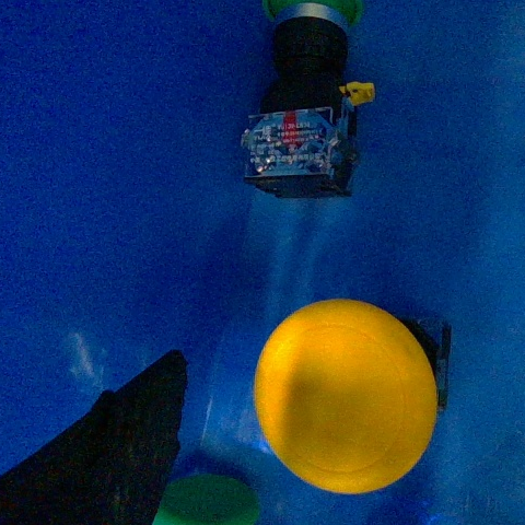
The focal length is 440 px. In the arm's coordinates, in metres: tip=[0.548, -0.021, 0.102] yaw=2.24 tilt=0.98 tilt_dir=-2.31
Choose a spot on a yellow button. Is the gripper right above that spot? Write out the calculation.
Yellow button: at (347, 395)
Going straight down, the gripper lands at: (360, 359)
Offset right in the picture ≈ -0.001 m
Offset up in the picture ≈ -0.009 m
Picture right, in the arm's axes = (cos(yaw), sin(yaw)) = (cos(2.24), sin(2.24)) = (-0.620, 0.784)
Picture up, in the arm's axes = (-sin(yaw), cos(yaw)) = (-0.784, -0.620)
Move = offset right · picture right + offset up · picture up = -0.001 · (-0.620, 0.784) + (-0.009) · (-0.784, -0.620) = (0.008, 0.005) m
Goal = tip + move = (0.548, -0.021) + (0.008, 0.005) = (0.556, -0.016) m
Distance to move = √(0.008² + 0.005²) = 0.009 m
Lined up (within 0.02 m)? 0.009 < 0.02, so yes
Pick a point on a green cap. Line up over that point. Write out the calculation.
Green cap: at (207, 500)
Going straight down, the gripper lands at: (360, 359)
Offset right in the picture ≈ -0.062 m
Offset up in the picture ≈ -0.034 m
Picture right, in the arm's axes = (cos(yaw), sin(yaw)) = (cos(2.24), sin(2.24)) = (-0.620, 0.784)
Picture up, in the arm's axes = (-sin(yaw), cos(yaw)) = (-0.784, -0.620)
Move = offset right · picture right + offset up · picture up = -0.062 · (-0.620, 0.784) + (-0.034) · (-0.784, -0.620) = (0.065, -0.028) m
Goal = tip + move = (0.548, -0.021) + (0.065, -0.028) = (0.613, -0.049) m
Distance to move = √(0.065² + (-0.028)²) = 0.071 m
Already lined up (within 0.02 m)? 0.071 ≥ 0.02, so no
